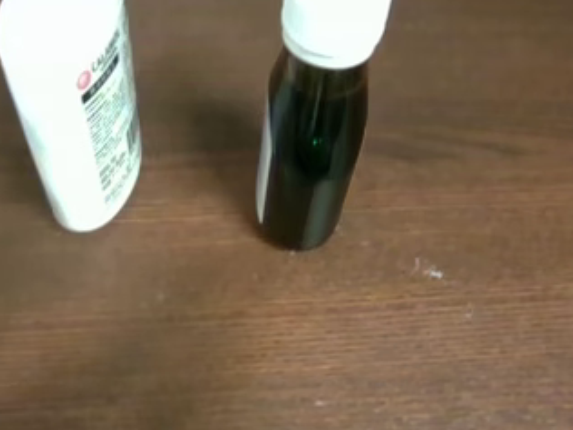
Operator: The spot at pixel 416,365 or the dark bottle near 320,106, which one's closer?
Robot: The dark bottle near 320,106, by the look of it.
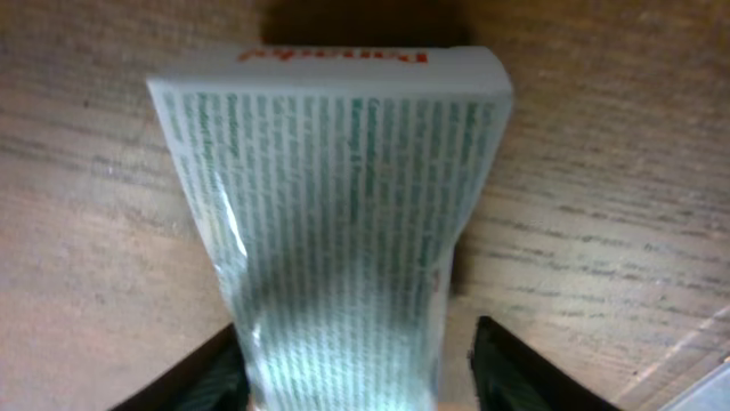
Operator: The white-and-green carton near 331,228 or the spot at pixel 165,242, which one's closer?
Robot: The white-and-green carton near 331,228, by the look of it.
